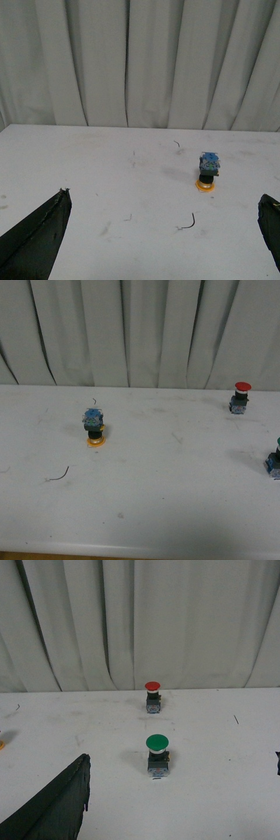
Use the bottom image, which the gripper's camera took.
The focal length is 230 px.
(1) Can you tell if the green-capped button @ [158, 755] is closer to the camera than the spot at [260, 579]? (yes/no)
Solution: yes
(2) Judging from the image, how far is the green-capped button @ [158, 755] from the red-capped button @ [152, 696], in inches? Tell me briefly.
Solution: The estimated distance from the red-capped button @ [152, 696] to the green-capped button @ [158, 755] is 8.6 inches.
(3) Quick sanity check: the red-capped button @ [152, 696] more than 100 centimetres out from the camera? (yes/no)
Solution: no
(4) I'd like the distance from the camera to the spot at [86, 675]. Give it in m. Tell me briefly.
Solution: The range from the camera to the spot at [86, 675] is 0.693 metres.
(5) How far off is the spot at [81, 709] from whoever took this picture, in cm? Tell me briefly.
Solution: The spot at [81, 709] is at a depth of 64.4 centimetres.
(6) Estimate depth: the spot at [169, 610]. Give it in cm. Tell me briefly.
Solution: The spot at [169, 610] sits 56.4 centimetres from the camera.
